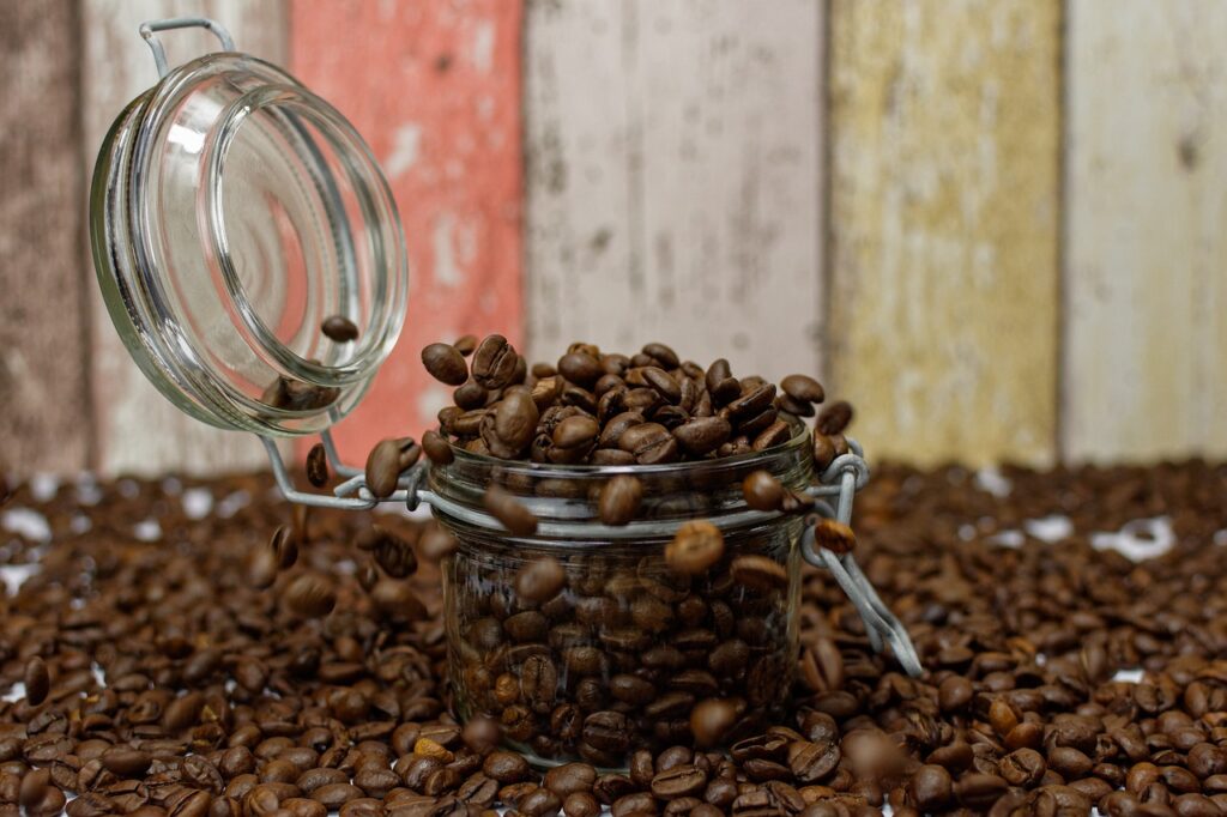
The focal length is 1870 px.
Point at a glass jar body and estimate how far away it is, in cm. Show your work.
Location: (626, 618)
Endpoints: (449, 648), (799, 589)
Size in pixels = sqrt((799 - 449)**2 + (648 - 589)**2) = 355 px
Physical size ~ 7.1 cm
Distance = focal length * physical size / size in pixels = 1870 * 7.1 / 355 = 37.4 cm
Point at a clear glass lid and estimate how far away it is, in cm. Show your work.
Location: (246, 246)
Endpoints: (157, 50), (312, 429)
Size in pixels = sqrt((312 - 157)**2 + (429 - 50)**2) = 409 px
Physical size ~ 8.9 cm
Distance = focal length * physical size / size in pixels = 1870 * 8.9 / 409 = 40.7 cm
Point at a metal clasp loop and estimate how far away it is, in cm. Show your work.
Location: (181, 23)
Endpoints: (145, 41), (227, 31)
Size in pixels = sqrt((227 - 145)**2 + (41 - 31)**2) = 83 px
Physical size ~ 1.8 cm
Distance = focal length * physical size / size in pixels = 1870 * 1.8 / 83 = 40.6 cm
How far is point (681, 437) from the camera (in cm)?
36.9
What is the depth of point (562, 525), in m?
0.368
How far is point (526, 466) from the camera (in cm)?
36.9
